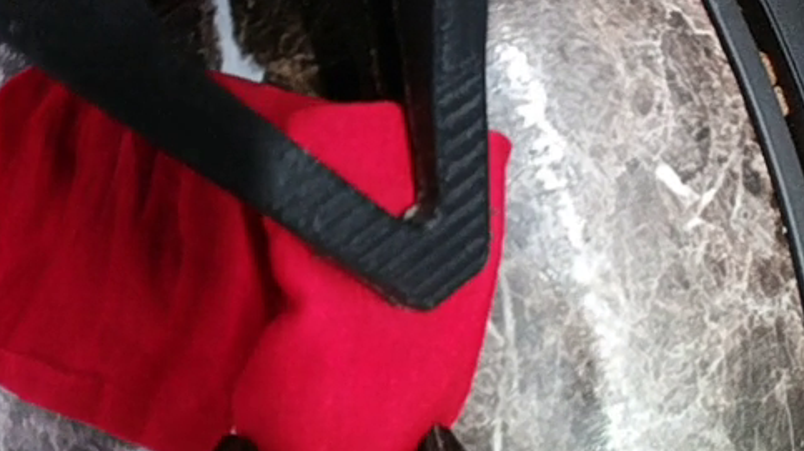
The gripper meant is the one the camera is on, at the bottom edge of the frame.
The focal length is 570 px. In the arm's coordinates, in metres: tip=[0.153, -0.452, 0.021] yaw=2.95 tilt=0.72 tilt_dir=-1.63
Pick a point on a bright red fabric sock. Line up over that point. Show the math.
Bright red fabric sock: pixel (110, 287)
Spot straight below the gripper: (336, 449)
Offset right in the picture ≈ -0.045 m
Offset up in the picture ≈ 0.029 m
Picture right, in the arm's axes = (cos(yaw), sin(yaw)) = (cos(2.95), sin(2.95)) = (-0.982, 0.190)
Picture up, in the arm's axes = (-sin(yaw), cos(yaw)) = (-0.190, -0.982)
Move = offset right × picture right + offset up × picture up = -0.045 × (-0.982, 0.190) + 0.029 × (-0.190, -0.982) = (0.039, -0.037) m
New position = tip + move = (0.153, -0.452) + (0.039, -0.037) = (0.192, -0.489) m
Distance to move = √(0.039² + (-0.037)²) = 0.054 m
Lined up to begin with (within 0.02 m)? 0.054 ≥ 0.02, so no
